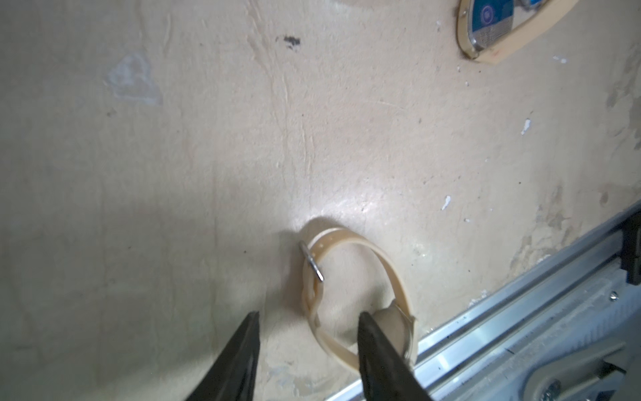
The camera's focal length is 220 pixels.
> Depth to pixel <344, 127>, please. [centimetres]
11.0
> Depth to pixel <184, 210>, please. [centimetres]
9.3
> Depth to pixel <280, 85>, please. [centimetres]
9.8
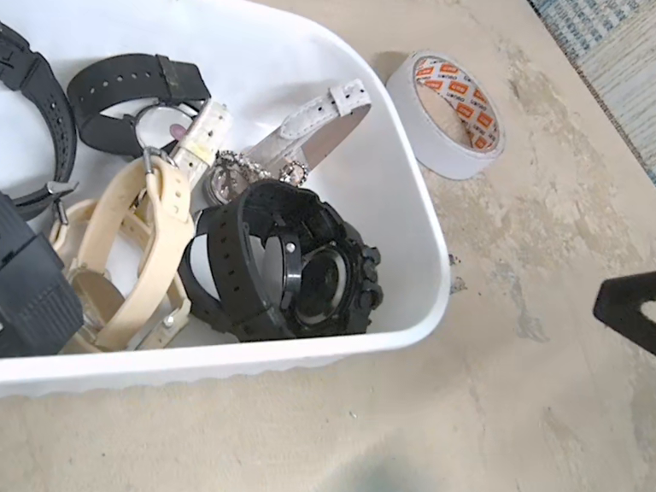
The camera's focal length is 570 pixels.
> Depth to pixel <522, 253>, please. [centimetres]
43.0
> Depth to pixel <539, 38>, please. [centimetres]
62.8
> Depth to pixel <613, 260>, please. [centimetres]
49.9
